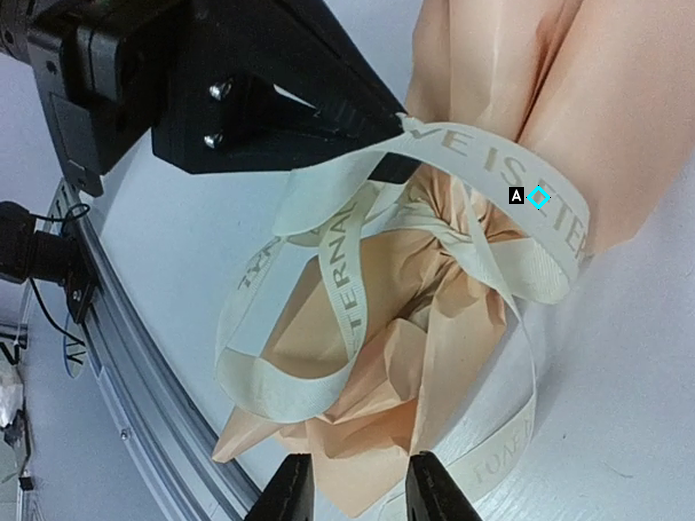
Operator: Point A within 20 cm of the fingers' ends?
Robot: Yes.
